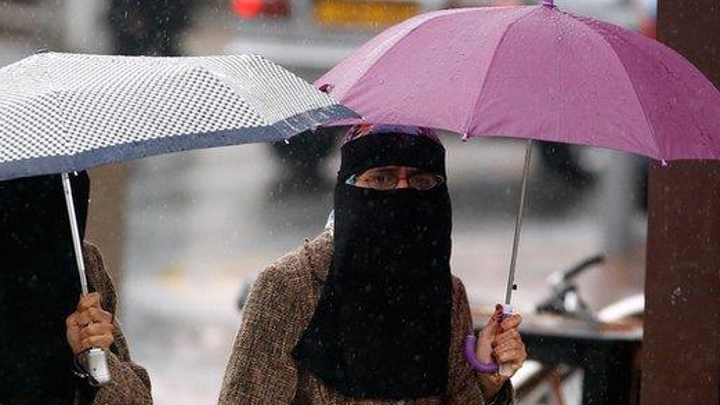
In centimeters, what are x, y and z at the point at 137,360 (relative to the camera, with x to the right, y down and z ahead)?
(-129, 92, 2045)

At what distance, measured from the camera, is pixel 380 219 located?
7910 millimetres

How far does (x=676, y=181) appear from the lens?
425 inches

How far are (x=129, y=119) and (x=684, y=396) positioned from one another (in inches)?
177

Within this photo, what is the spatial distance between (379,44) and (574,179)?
2811 cm

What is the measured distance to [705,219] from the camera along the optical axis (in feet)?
35.0

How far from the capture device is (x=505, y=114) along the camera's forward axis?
7.37 metres

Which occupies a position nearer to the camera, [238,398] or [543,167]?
[238,398]

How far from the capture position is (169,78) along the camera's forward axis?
687 centimetres

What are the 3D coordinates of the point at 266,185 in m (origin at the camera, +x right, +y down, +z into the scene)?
(-0.93, -0.16, 35.00)

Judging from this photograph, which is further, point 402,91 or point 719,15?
point 719,15

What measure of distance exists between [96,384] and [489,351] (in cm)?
100

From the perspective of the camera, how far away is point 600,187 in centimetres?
3591

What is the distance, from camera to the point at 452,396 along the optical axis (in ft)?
26.5

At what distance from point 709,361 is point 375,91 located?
322 centimetres

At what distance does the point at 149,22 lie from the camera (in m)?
31.3

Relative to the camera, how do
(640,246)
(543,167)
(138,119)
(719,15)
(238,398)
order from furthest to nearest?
(543,167), (640,246), (719,15), (238,398), (138,119)

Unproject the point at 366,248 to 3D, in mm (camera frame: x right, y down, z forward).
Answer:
(16, 103, 7918)

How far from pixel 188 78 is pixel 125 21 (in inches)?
852

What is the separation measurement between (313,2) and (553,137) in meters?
27.5

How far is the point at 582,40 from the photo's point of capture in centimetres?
774

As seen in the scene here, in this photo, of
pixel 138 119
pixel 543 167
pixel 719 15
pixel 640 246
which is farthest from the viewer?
pixel 543 167
